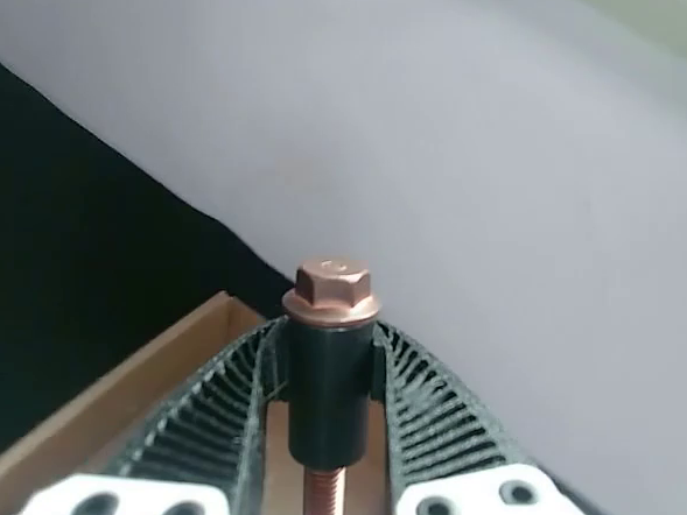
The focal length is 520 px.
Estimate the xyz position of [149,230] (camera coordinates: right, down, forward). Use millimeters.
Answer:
(-121, -17, 336)

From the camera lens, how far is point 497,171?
24.5 centimetres

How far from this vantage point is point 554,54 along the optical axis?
213mm

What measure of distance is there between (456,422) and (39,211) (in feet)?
0.984

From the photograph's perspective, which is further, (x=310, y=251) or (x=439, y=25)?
(x=310, y=251)

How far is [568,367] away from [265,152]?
0.204 m

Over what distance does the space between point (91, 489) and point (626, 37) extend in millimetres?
223

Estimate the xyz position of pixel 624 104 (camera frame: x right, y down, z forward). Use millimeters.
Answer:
(113, -62, 208)

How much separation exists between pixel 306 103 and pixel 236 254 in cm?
11.6

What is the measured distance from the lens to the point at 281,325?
122 millimetres

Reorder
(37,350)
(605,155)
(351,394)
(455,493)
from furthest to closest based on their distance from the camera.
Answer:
(37,350) > (605,155) > (351,394) > (455,493)

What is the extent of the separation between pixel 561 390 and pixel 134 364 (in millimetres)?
209

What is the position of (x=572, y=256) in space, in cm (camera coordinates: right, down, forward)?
(10.7, 0.0, 24.4)

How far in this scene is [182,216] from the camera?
356mm

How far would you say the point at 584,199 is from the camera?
0.231m

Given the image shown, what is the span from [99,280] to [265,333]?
0.209 metres

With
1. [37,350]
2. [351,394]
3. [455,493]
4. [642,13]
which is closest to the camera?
[455,493]

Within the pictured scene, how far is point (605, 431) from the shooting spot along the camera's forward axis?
271 mm

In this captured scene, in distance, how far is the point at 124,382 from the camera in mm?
222

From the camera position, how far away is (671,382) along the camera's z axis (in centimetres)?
24.4

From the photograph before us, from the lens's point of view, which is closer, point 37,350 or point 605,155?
point 605,155

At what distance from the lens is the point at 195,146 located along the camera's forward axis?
13.14 inches

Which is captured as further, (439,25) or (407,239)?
(407,239)
